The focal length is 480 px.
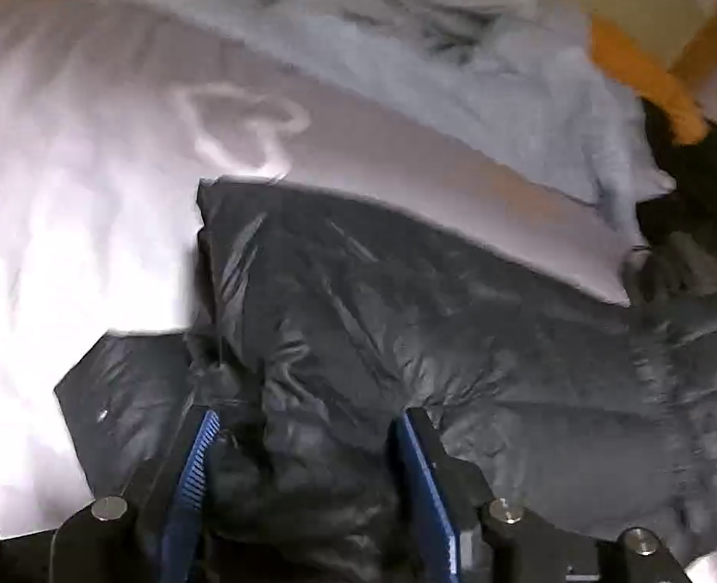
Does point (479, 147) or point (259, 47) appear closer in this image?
point (259, 47)

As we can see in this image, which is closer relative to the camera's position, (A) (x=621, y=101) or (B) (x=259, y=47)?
(B) (x=259, y=47)

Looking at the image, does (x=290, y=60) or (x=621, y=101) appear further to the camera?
(x=621, y=101)

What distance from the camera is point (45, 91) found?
0.234m

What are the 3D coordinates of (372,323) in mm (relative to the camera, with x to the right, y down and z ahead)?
(4, 9, 139)

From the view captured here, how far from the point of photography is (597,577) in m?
0.065

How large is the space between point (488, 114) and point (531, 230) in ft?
0.481

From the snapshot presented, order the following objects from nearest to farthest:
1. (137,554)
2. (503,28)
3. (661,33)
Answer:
(137,554) → (503,28) → (661,33)

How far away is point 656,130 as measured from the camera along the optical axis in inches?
33.00

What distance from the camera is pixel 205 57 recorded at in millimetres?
368

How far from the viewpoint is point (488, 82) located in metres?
0.512

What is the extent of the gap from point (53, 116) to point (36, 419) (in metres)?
0.188

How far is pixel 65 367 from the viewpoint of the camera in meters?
0.152

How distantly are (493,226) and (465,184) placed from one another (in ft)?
0.181

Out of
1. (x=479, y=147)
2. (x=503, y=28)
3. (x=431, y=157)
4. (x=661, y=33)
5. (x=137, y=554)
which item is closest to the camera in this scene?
(x=137, y=554)

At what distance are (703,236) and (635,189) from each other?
0.475 ft

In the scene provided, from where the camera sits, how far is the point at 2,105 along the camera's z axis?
20.7 cm

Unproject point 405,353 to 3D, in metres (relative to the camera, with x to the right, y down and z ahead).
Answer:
(0.014, 0.018, 0.138)

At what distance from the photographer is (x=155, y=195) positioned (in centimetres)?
23.4

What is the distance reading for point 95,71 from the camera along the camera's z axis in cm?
27.4

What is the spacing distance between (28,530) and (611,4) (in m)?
1.380

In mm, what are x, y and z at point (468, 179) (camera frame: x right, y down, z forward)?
(111, -111, 459)

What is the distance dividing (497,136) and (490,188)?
0.286 feet
